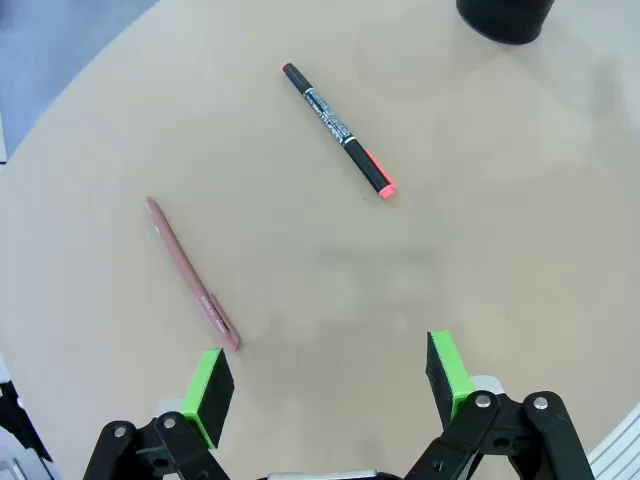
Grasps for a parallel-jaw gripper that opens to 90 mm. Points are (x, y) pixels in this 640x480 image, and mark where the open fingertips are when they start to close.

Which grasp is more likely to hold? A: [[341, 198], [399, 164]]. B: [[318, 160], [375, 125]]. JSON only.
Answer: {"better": "B", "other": "slips"}

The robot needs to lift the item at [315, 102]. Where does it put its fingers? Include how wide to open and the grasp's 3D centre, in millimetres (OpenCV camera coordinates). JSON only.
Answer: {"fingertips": [[322, 144], [358, 121]], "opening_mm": 32, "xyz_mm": [14, -83, 258]}

